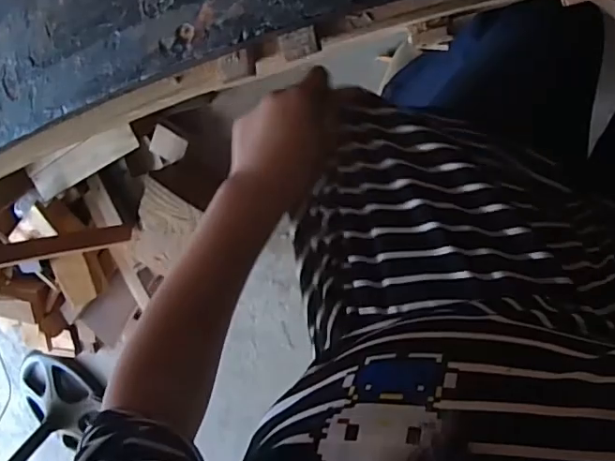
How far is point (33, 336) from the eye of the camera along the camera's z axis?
1.44 metres

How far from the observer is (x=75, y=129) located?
2.040 feet

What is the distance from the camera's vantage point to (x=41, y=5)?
1.621 ft

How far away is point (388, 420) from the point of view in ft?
0.67

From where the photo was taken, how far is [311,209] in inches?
19.19

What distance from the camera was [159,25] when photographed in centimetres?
46.3

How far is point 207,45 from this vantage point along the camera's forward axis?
1.494 feet

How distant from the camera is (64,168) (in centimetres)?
124.3

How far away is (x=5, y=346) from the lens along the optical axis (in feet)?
5.60
